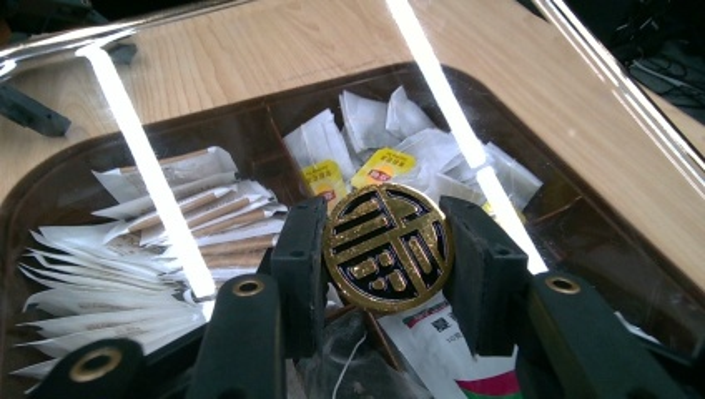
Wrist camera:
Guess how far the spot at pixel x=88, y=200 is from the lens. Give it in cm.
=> 18.3 cm
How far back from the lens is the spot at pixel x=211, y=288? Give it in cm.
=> 14.6 cm
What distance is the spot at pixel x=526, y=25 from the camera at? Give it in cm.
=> 39.5 cm
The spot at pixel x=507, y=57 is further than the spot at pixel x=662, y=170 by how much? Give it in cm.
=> 7.8 cm
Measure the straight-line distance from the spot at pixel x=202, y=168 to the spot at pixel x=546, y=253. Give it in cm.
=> 19.7 cm
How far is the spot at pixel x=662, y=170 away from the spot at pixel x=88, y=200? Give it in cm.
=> 38.8 cm
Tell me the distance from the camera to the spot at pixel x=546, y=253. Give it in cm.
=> 20.5 cm
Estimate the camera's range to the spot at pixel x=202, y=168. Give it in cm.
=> 19.3 cm
